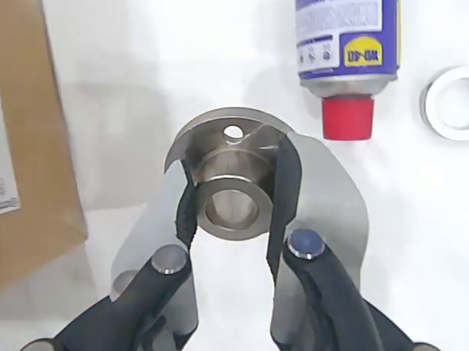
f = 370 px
When the metal hub at 228,146 and the red cap at 347,116 are compared by camera distance, the farther is the red cap.
The breadth of the red cap at 347,116 is about 33 millimeters.
